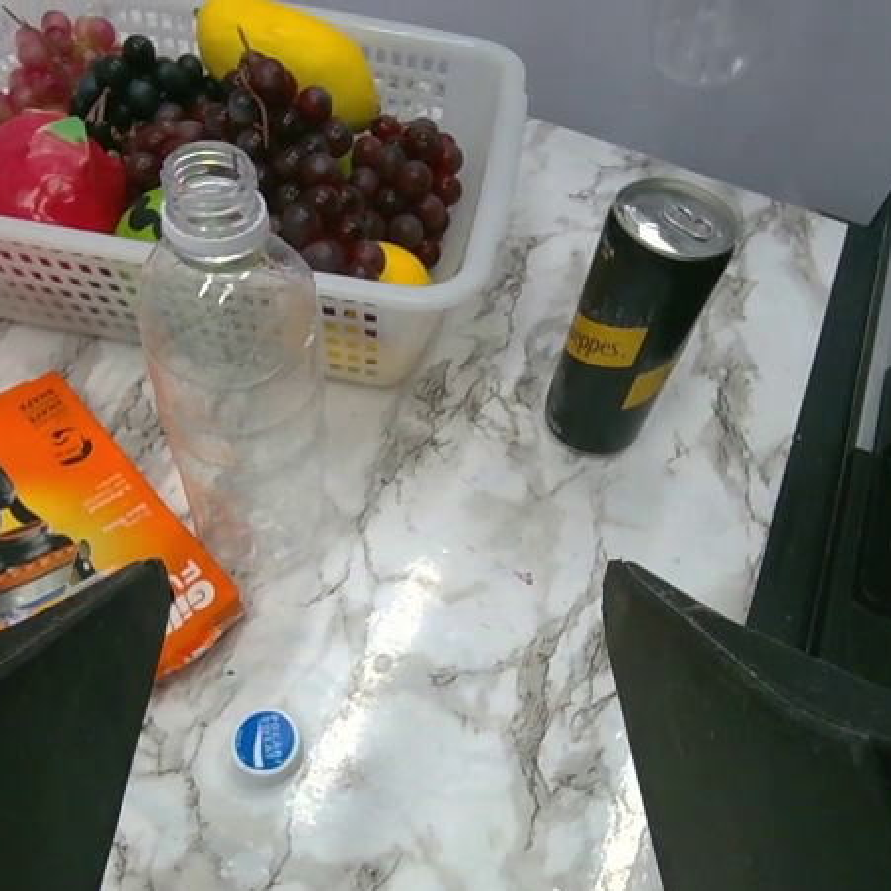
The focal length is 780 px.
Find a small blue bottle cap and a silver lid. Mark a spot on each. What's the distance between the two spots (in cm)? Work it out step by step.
Small blue bottle cap: pixel (267, 739), depth ~ 32.1 cm
Silver lid: pixel (676, 218), depth ~ 33.3 cm
Gap across the image ~ 28.2 cm
Depth gap = 33.3 - 32.1 = 1.2 cm
Distance = sqrt(gap across the image**2 + depth gap**2) = sqrt(28.2**2 + 1.2**2) = 28.2 cm
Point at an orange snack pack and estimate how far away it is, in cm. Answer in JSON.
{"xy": [22, 502], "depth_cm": 36.8}
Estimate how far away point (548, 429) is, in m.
0.45
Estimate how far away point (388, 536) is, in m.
0.40
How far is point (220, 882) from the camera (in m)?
0.30
